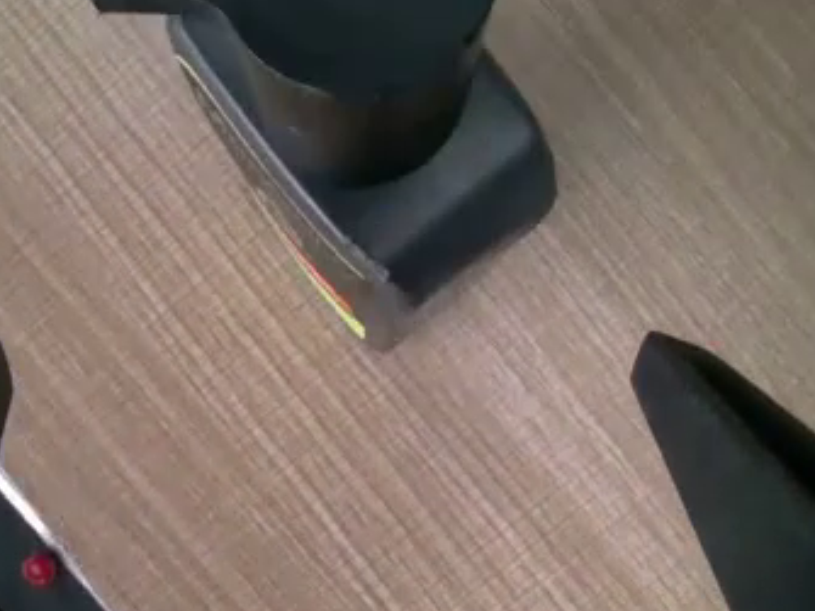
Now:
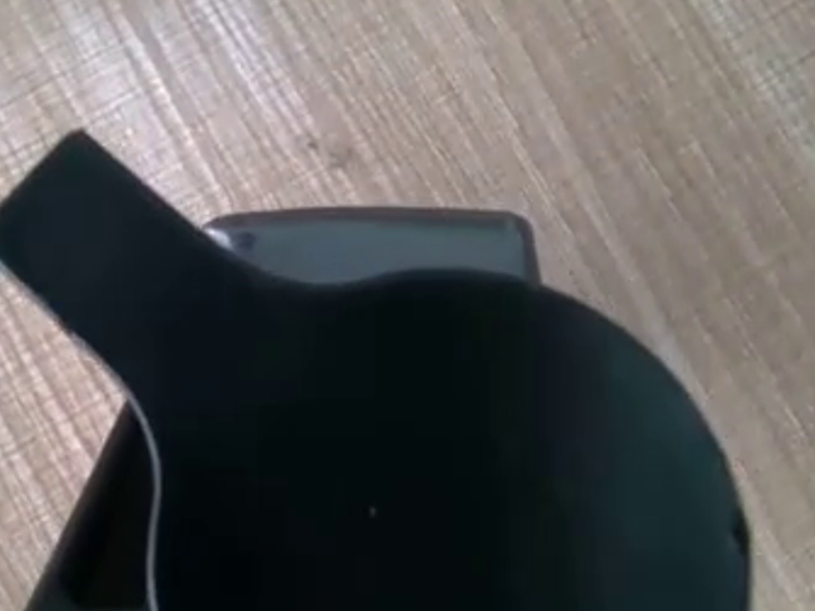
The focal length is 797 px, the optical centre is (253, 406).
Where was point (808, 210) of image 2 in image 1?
out of view
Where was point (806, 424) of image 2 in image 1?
[738, 82]
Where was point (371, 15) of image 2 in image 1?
out of view
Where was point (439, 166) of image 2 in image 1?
out of view
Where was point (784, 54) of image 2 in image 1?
out of view
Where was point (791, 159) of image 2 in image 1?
out of view
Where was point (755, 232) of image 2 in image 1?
out of view
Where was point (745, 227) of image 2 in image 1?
out of view
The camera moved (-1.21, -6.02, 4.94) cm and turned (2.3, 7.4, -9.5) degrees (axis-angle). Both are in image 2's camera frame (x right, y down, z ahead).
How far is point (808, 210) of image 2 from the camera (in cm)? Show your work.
Same point in image 1: out of view, so can't triangulate
Depth: about 17.8 cm
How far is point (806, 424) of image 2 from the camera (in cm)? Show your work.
Same point in image 1: (738, 82)
Lens distortion: small
With the camera's turn undone = (738, 82) rotated by (-2.3, -7.4, 9.5) degrees = (641, 208)
Disparity in y = 208 - 424 = -216 px
Pixels from centre = 208 - 406 = -198 px
Depth = (focal length * move down - pixels from centre * move ahead) / disparity = (797 * (-6.02) - (-198) * 4.94) / (-216) = (-4797.94 - (-978.12)) / (-216) = -3819.82 / (-216) = 17.7 cm
